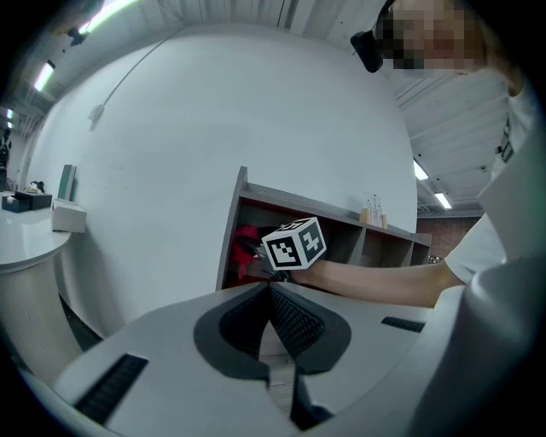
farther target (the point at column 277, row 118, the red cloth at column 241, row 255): point at column 277, row 118
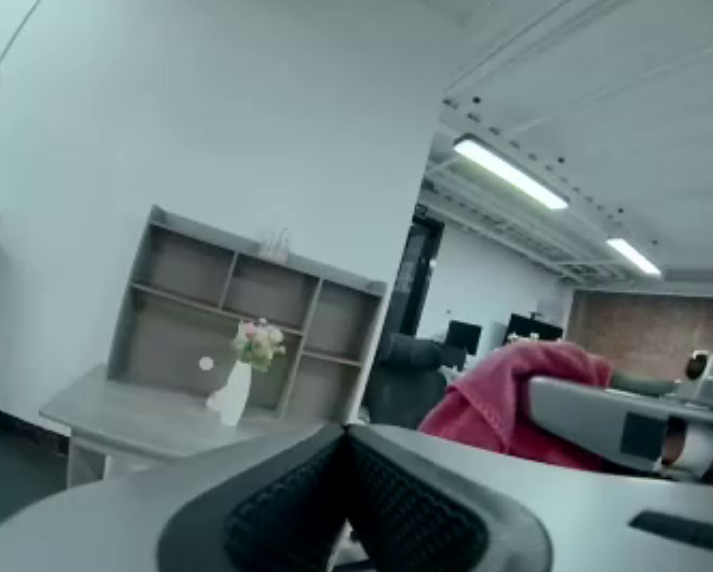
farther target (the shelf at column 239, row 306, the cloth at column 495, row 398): shelf
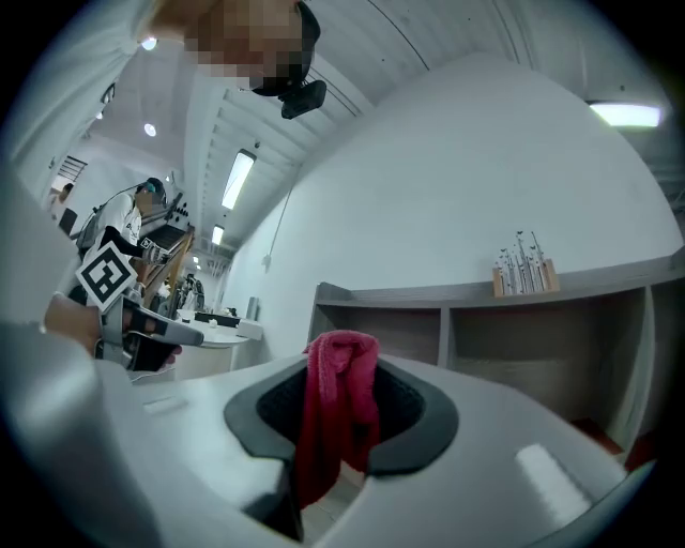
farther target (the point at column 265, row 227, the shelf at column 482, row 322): point at column 265, row 227
